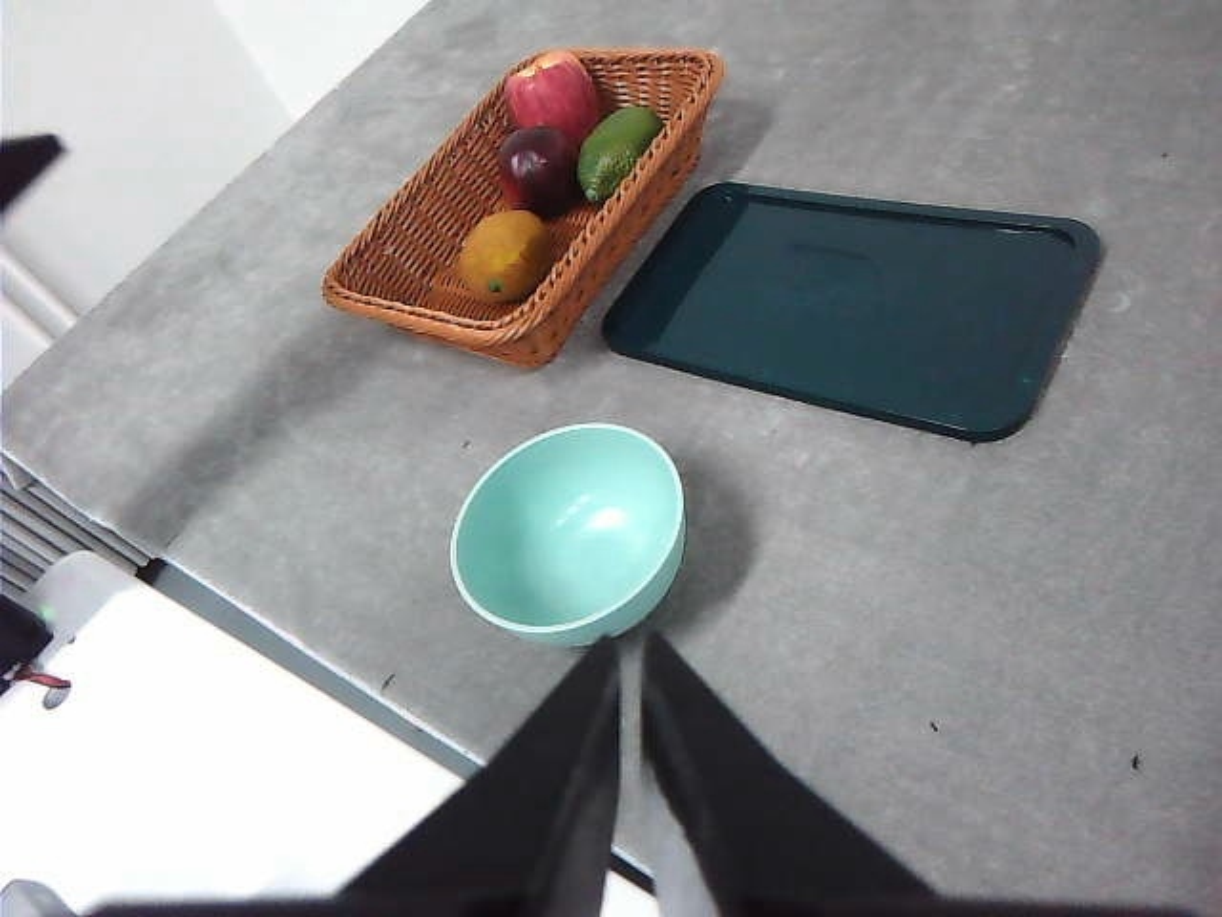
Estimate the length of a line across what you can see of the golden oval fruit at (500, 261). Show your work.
Actual size ≈ 6.7 cm
Edges: (475, 297), (534, 214)
Apparent size = √((534 - 475)² + (297 - 214)²) = 102 px
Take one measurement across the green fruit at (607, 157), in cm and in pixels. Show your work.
Actual size ≈ 7.3 cm
Edges: (583, 189), (645, 107)
Apparent size = √((645 - 583)² + (189 - 107)²) = 103 px
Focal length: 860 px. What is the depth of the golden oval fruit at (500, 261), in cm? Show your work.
Depth = focal length × actual size / apparent size = 860 × 6.7 / 102 = 56.5 cm
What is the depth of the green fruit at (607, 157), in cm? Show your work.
Depth = focal length × actual size / apparent size = 860 × 7.3 / 103 = 61.0 cm
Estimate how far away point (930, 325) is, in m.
0.485
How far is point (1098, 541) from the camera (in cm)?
38.8
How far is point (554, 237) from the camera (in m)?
0.630
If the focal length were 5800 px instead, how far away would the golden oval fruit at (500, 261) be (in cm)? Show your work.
Depth = focal length × actual size / apparent size = 5800 × 6.7 / 102 = 381.0 cm
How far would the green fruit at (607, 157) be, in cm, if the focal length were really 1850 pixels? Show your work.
Depth = focal length × actual size / apparent size = 1850 × 7.3 / 103 = 131.1 cm
